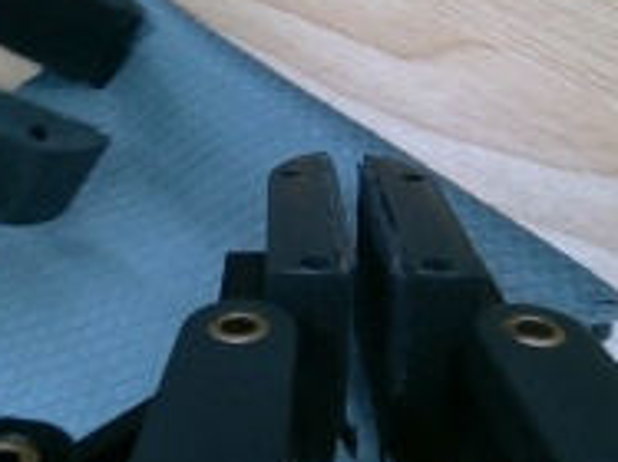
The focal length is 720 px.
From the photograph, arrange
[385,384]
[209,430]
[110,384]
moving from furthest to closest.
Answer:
[110,384] → [385,384] → [209,430]

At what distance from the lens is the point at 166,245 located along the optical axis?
128mm

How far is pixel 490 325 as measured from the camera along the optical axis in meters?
0.07

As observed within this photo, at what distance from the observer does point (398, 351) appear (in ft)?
0.25

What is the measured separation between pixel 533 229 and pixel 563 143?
0.02 meters

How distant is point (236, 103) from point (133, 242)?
0.03m

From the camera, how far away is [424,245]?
8.0cm

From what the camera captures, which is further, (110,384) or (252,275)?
(110,384)

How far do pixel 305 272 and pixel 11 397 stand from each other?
0.06 meters

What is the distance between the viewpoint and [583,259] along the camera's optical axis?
4.93 inches

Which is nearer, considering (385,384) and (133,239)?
(385,384)

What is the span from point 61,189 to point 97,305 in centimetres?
2.1

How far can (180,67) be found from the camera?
14.4 centimetres

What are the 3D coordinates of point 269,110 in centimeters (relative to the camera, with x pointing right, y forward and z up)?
(-0.8, 13.4, 2.3)

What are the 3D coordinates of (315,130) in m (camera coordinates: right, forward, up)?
(0.001, 0.130, 0.018)

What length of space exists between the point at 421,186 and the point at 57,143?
0.193 feet

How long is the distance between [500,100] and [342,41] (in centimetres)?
3.8

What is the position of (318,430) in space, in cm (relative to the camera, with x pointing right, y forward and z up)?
(0.1, 7.8, -2.1)

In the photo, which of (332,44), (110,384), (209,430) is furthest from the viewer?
(332,44)

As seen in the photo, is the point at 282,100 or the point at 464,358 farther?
the point at 282,100

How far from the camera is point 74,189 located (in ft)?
0.40

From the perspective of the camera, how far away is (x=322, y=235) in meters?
0.08

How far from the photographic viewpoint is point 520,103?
14.3cm
